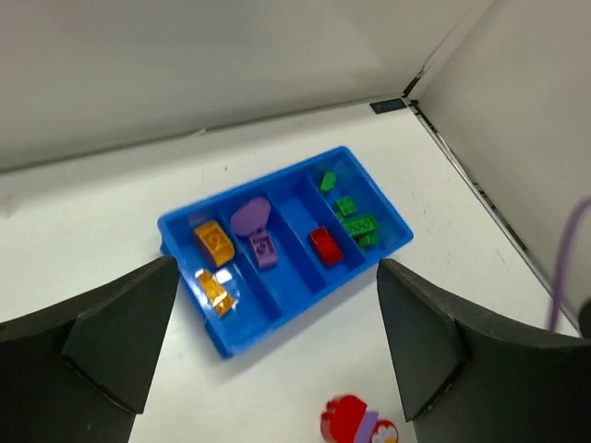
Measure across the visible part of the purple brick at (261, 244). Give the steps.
True size ~ 5.7 cm
Opposite edges: (257, 231), (269, 266)
Apparent size = sqrt((269 - 257)**2 + (266 - 231)**2) = 37 px
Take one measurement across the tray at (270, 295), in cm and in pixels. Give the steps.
True size ~ 19.5 cm
Opposite edges: (252, 180), (319, 299)
Apparent size = sqrt((319 - 252)**2 + (299 - 180)**2) = 137 px
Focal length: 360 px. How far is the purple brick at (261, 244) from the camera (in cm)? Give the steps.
Distance = focal length * true size / apparent size = 360 * 5.7 / 37 = 55.5 cm
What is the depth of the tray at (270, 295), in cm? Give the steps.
Distance = focal length * true size / apparent size = 360 * 19.5 / 137 = 51.2 cm
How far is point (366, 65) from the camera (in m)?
0.732
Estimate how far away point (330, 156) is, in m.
0.605
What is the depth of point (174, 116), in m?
0.596
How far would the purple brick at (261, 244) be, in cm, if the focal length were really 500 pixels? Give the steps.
Distance = focal length * true size / apparent size = 500 * 5.7 / 37 = 77.0 cm
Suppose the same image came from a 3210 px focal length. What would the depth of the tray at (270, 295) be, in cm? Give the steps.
Distance = focal length * true size / apparent size = 3210 * 19.5 / 137 = 456.9 cm
